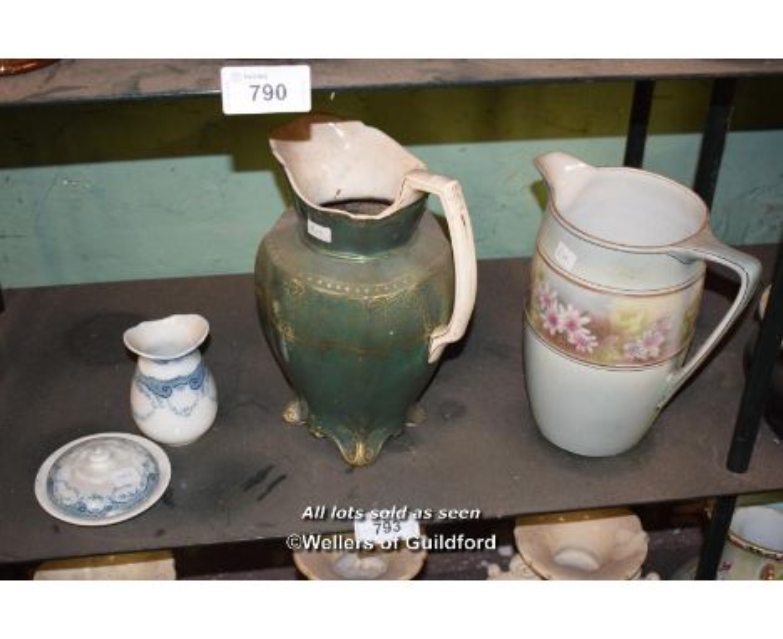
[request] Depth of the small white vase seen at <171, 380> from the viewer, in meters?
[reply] 1.363 m.
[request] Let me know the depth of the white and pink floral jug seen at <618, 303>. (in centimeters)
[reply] 127.1 cm.
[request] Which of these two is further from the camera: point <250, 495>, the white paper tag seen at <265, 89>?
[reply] Point <250, 495>.
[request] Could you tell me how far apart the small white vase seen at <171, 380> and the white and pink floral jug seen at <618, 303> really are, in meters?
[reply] 0.422 m.
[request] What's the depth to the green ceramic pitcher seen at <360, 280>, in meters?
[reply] 1.280 m.
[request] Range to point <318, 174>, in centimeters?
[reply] 137.2 cm.
